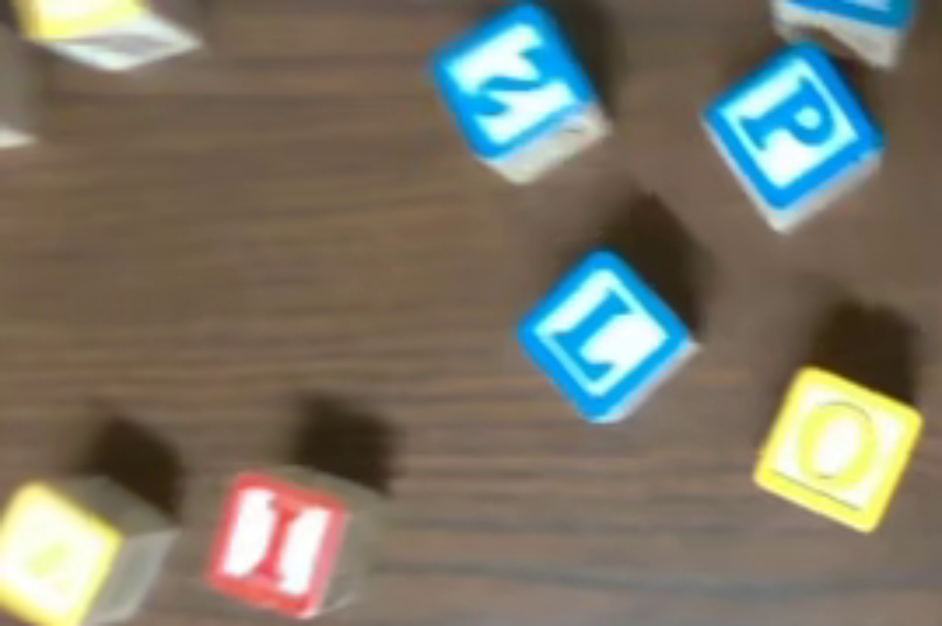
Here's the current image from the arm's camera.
**Question:** From the camera's angle, does the yellow cube @ (842, 435) head right if it's pushed at the yellow-faced block @ (47, 557)?
1. no 2. yes
**Answer:** 1

**Question:** True or false: from the camera, it is false that the yellow cube @ (842, 435) is left of the yellow-faced block @ (47, 557)?
1. false 2. true
**Answer:** 2

